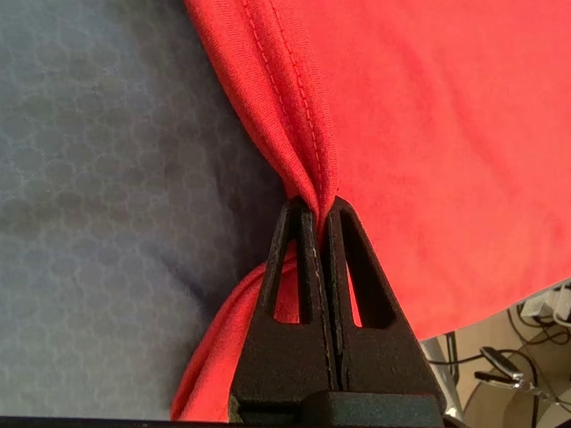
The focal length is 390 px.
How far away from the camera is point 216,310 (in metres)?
0.145

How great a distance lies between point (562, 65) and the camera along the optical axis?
22.0 cm

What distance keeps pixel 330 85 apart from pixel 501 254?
14.8 cm

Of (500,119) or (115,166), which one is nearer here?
(115,166)

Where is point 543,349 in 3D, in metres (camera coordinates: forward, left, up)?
(1.187, -0.795, -0.418)

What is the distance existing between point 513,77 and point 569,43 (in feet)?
0.174

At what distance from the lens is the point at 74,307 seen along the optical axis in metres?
0.120

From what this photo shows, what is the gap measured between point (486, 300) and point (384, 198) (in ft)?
0.375

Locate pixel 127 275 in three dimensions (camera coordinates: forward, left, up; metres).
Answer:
(0.126, 0.052, -0.020)

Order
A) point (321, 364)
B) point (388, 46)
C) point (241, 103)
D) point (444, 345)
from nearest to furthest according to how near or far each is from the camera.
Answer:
1. point (321, 364)
2. point (241, 103)
3. point (388, 46)
4. point (444, 345)

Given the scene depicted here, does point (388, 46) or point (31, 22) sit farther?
point (388, 46)

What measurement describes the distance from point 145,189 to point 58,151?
2.6 cm

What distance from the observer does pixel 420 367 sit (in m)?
0.078

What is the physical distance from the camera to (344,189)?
0.525 ft

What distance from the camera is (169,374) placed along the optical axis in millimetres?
146

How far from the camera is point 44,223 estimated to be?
11.2cm

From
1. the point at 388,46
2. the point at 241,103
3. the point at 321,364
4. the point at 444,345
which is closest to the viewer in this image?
the point at 321,364

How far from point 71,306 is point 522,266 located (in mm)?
243

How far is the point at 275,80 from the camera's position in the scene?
0.111 meters

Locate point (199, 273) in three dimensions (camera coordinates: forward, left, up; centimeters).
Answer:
(13.9, 3.1, -2.1)

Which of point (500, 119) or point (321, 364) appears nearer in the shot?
point (321, 364)

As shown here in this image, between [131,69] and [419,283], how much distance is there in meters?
0.159

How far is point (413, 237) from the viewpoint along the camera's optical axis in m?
0.186
